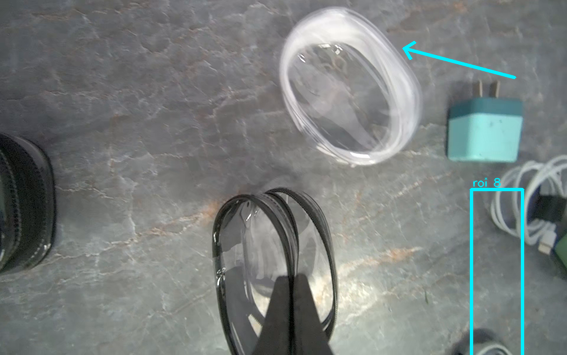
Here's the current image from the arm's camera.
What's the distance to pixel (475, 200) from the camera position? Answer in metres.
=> 0.180 meters
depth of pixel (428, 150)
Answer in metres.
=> 0.176 meters
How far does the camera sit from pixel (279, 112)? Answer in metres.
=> 0.166 meters
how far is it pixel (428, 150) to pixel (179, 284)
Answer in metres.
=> 0.239 meters
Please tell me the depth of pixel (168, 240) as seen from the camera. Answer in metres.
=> 0.164 meters
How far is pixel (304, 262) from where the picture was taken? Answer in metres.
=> 0.170 meters
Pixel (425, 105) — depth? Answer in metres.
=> 0.174 meters
